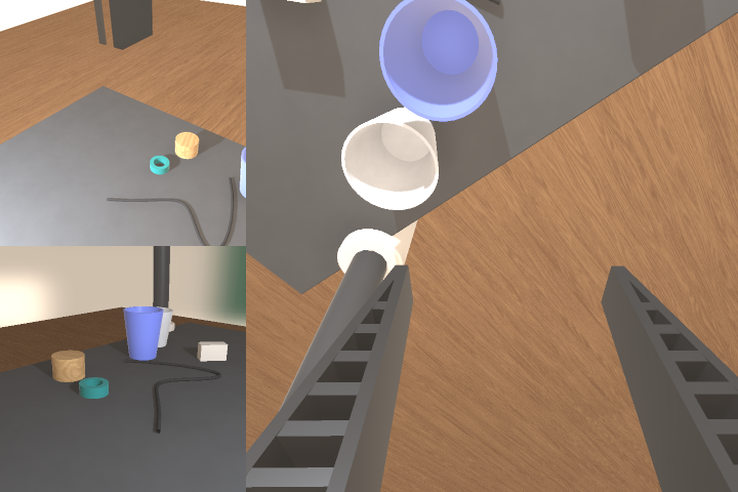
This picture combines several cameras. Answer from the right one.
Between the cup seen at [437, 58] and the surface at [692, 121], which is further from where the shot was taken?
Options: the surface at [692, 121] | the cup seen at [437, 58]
the surface at [692, 121]
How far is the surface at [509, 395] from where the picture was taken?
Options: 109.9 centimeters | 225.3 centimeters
225.3 centimeters
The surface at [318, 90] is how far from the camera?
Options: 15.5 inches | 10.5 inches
15.5 inches
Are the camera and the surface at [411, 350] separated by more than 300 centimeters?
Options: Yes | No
No
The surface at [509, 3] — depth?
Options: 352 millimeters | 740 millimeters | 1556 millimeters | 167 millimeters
352 millimeters
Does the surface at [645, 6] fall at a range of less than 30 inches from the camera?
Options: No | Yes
Yes
